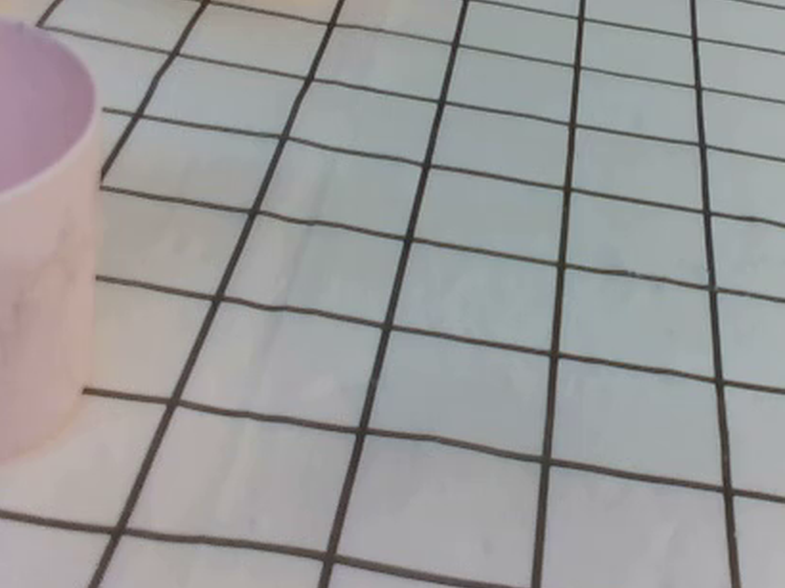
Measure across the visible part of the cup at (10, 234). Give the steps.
Physical span ≈ 10.3 cm
Endpoints: (10, 22), (10, 458)
Span in pixels = 458 - 22 = 436 px
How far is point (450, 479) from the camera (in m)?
0.29
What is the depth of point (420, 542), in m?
0.28
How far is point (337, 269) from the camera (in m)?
0.34
